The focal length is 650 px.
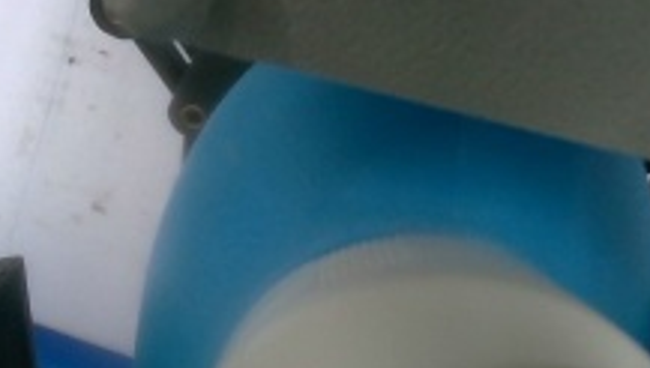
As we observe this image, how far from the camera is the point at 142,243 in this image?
1.117 feet

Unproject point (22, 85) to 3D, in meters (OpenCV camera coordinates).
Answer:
(-0.156, -0.051, 0.324)

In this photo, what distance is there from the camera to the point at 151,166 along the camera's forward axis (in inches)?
13.14

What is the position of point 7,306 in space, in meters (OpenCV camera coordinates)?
(-0.053, 0.020, 0.101)

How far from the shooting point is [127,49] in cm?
32.4

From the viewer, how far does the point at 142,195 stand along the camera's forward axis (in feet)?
1.103

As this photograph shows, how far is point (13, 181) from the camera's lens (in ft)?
1.089

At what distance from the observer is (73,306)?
344 millimetres

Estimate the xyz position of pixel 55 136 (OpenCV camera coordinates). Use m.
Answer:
(-0.141, -0.025, 0.329)

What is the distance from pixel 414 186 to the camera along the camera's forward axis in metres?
0.063

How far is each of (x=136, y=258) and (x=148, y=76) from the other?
97mm

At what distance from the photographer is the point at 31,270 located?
1.116 feet

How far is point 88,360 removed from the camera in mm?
327
